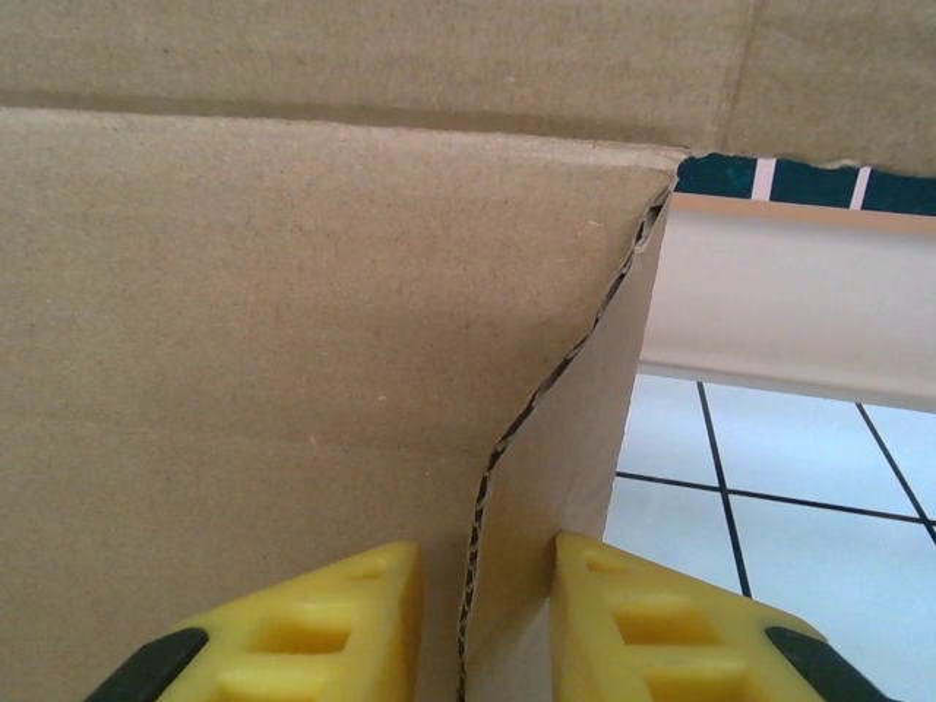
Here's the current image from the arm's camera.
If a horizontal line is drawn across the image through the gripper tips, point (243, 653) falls below it.
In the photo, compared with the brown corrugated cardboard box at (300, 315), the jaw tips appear lower.
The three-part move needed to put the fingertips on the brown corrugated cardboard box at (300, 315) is 3.0 cm to the left, 3.5 cm up and 2.2 cm forward.
